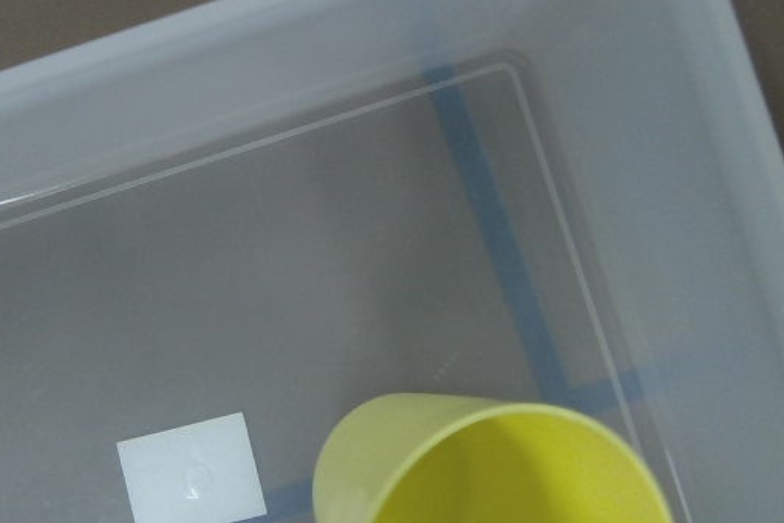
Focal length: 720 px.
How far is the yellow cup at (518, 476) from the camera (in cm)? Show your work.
True size: about 9.9 cm
Endpoints: (314, 476), (651, 476)
Apparent size = 651 - 314 = 337 px
Depth = focal length * true size / apparent size = 720 * 9.9 / 337 = 21.2 cm
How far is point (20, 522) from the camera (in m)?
0.246
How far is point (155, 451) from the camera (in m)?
0.246
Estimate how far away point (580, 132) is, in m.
0.223
